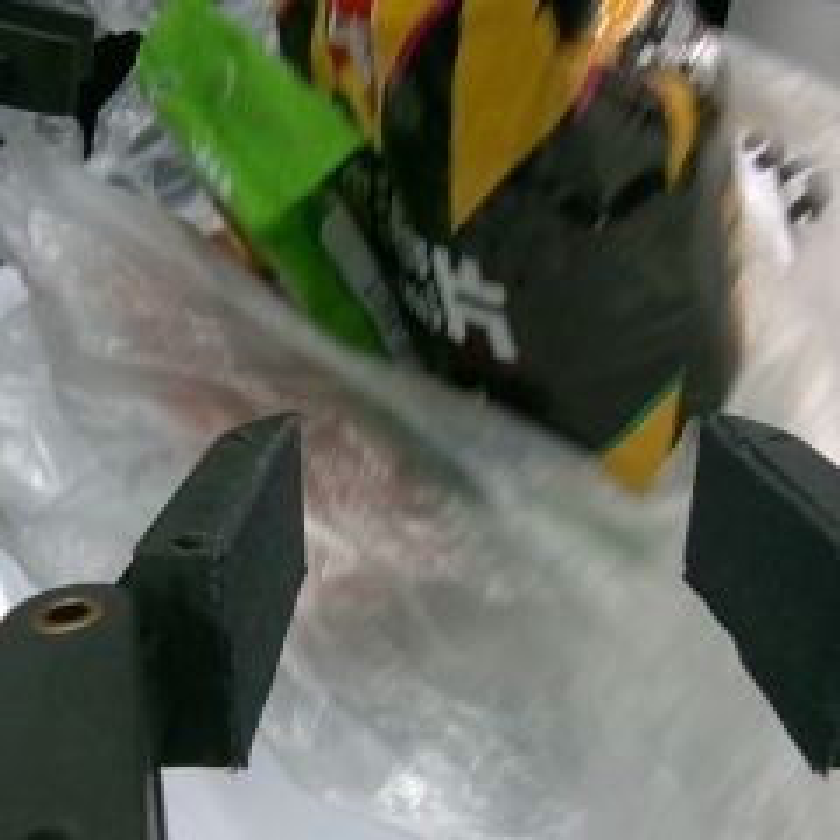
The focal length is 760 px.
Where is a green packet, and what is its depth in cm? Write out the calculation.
Location: (267, 134)
Edges: (237, 218), (354, 130)
Size in the image = √((354 - 237)² + (218 - 130)²) = 146 px
Physical size ≈ 2.9 cm
Distance = focal length × physical size / size in the image = 760 × 2.9 / 146 = 15.1 cm
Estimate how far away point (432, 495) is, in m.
0.170
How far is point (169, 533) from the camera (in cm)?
7.2
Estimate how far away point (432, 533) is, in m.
0.170
